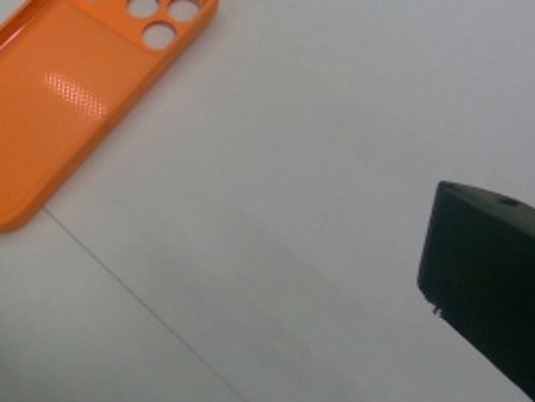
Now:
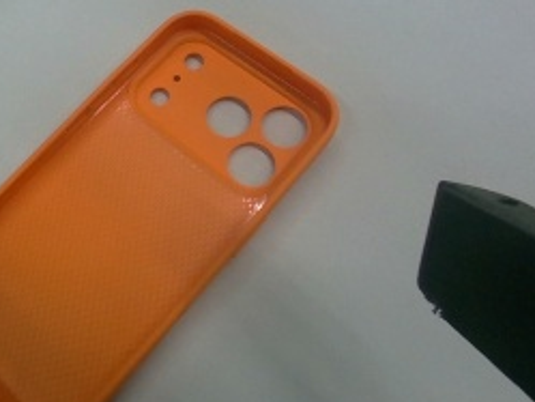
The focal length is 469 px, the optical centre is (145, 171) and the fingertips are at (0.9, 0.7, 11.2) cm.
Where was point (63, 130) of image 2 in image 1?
[16, 16]
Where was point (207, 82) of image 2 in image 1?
out of view
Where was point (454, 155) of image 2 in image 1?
[313, 22]
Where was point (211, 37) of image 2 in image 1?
out of view
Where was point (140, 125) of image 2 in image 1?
[76, 14]
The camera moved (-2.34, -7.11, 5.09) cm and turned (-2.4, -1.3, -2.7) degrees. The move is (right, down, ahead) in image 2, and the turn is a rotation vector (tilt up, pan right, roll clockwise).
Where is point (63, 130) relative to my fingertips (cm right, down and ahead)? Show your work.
Match in image 1: (16, 16)
Lens distortion: small
With the camera's turn undone = (16, 16) rotated by (2.4, 1.3, 2.7) degrees = (33, -11)
Parallax in y = -11 − 130 = -141 px
Pixels from centre = -11 − 171 = -182 px
Depth = (focal length × move down − pixels from centre × move ahead) / parallax = (469 × (-7.11) − (-182) × 5.09) / (-141) = (-3334.59 − (-926.38)) / (-141) = -2408.21 / (-141) = 17.1 cm
Right of the camera = (x − centre x) × depth / focal length = (63 − 145) × 17.1 / 469 = -3.0 cm
Down from the camera = (y − centre y) × depth / focal length = (130 − 171) × 17.1 / 469 = -1.5 cm
Offset = (right, down, depth) − fingertips = (-3.0, -1.5, 17.1) − (0.9, 0.7, 11.2) = (-3.9, -2.2, 5.9) cm
Is that point where the fingertips would close? no
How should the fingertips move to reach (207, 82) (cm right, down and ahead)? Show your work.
Match in image 1: out of view, so can't triangulate
Estimated depth ≈ 18.2 cm
Right of the camera = (x − centre x) × depth / focal length = (207 − 145) × 18.2 / 469 = 2.4 cm
Down from the camera = (y − centre y) × depth / focal length = (82 − 171) × 18.2 / 469 = -3.5 cm
Offset = (right, down, depth) − fingertips = (2.4, -3.5, 18.2) − (0.9, 0.7, 11.2) = (1.5, -4.2, 7.0) cm
Is that point where the fingertips would close? no
